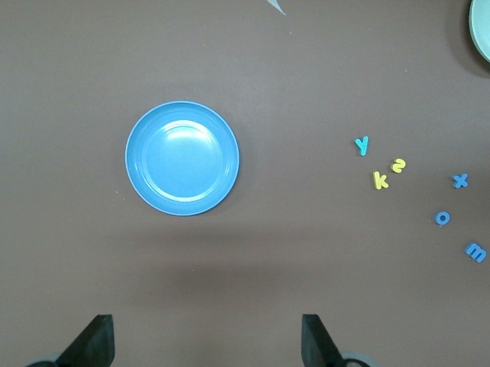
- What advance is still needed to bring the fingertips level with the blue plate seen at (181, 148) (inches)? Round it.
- 16 in
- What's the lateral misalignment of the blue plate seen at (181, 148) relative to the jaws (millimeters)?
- 75 mm to the left
